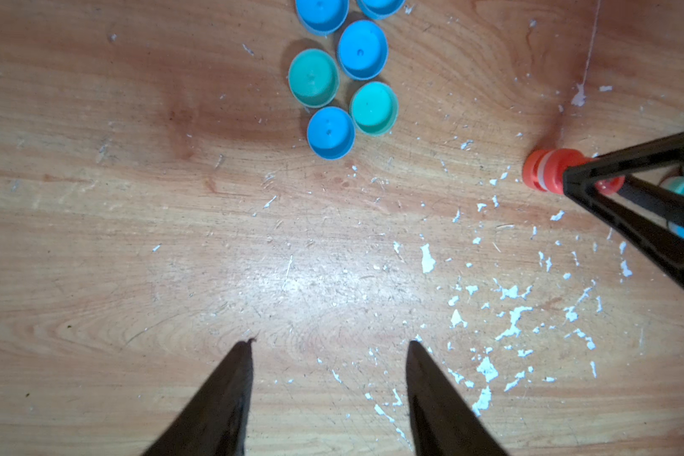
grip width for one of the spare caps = 27mm.
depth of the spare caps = 152mm.
